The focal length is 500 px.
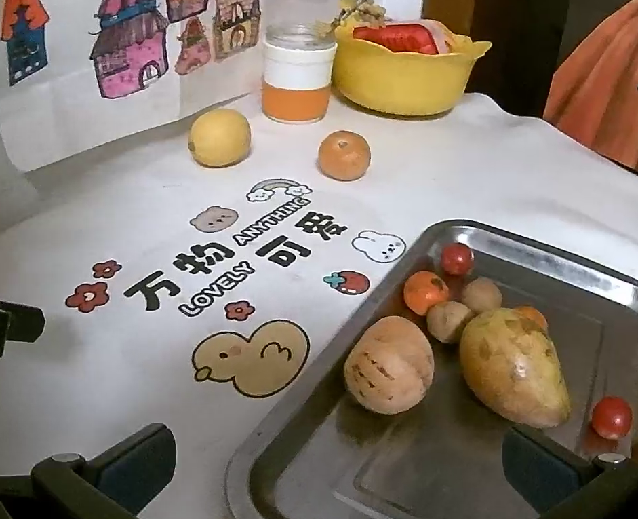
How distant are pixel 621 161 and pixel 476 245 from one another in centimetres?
63.1

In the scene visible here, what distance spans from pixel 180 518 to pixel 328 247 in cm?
23.0

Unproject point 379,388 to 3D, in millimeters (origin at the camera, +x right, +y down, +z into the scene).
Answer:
(29, 62, 237)

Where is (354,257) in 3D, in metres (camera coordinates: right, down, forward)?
(0.027, -0.002, 0.376)

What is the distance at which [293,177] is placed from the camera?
471 mm

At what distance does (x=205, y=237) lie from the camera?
38.5 cm

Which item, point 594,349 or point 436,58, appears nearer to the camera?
point 594,349

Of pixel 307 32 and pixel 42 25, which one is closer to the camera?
pixel 42 25

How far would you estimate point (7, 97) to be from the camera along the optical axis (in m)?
0.336

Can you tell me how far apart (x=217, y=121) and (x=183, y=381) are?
0.267 meters

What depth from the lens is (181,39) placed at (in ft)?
1.445

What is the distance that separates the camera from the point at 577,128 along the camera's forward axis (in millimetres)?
839

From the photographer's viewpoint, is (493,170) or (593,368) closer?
(593,368)

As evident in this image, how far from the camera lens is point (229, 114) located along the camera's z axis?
45.8 cm

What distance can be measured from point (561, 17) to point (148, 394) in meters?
0.874

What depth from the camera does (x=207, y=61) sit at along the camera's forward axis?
487 mm

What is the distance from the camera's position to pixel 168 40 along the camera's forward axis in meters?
0.431

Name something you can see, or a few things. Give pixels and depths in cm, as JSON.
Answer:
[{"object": "yellow mango", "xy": [512, 367], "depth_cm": 23.7}, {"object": "steel tray", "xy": [457, 477], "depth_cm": 22.9}, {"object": "orange-and-white jar", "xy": [296, 72], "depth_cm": 53.4}, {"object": "orange", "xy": [342, 153], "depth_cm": 45.0}, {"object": "striped tan melon", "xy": [388, 364], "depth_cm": 23.7}, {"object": "yellow lemon", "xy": [218, 136], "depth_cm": 45.1}]
